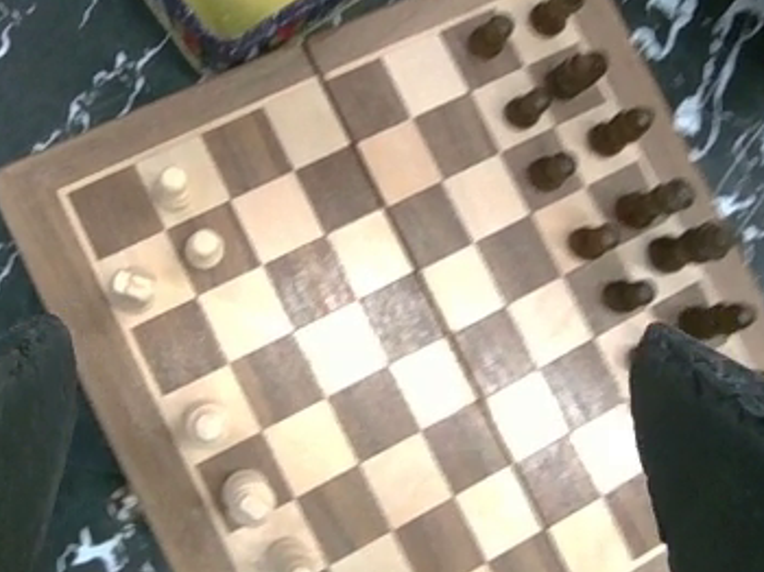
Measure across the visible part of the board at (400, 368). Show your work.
Physical size ~ 28.5 cm
Opposite edges: (139, 494), (721, 214)
Size in pixels = sqrt((721 - 139)**2 + (494 - 214)**2) = 646 px
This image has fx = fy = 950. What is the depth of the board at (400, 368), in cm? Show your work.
Distance = focal length * physical size / size in pixels = 950 * 28.5 / 646 = 41.9 cm
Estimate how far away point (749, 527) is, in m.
0.102
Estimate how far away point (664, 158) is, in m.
0.436
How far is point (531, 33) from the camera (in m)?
0.434
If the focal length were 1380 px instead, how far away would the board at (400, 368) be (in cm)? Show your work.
Distance = focal length * physical size / size in pixels = 1380 * 28.5 / 646 = 60.9 cm
